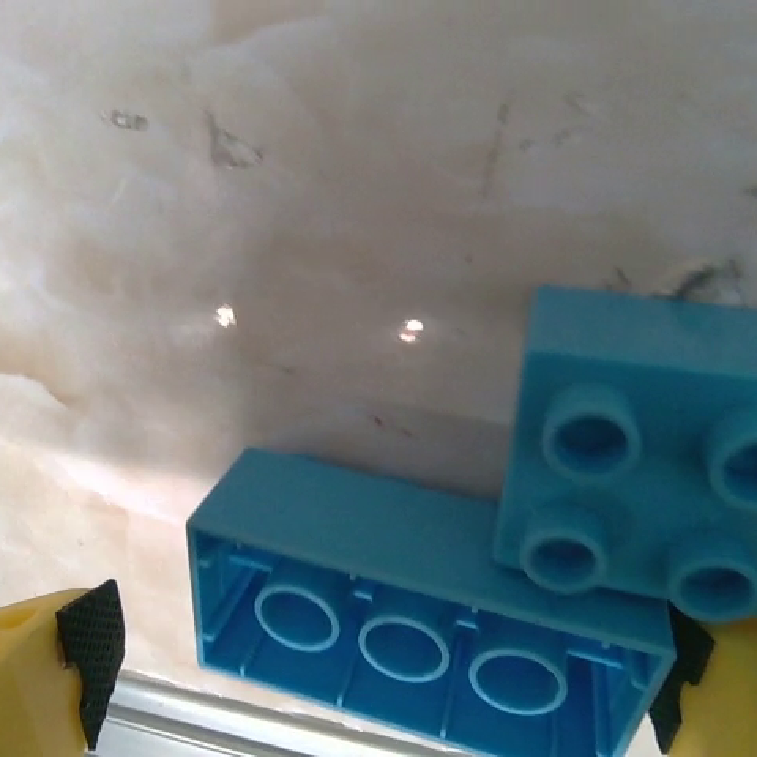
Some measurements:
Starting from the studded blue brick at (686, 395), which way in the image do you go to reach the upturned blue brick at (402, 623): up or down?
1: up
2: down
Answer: 2
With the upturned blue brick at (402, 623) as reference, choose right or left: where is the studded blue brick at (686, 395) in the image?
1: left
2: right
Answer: 2
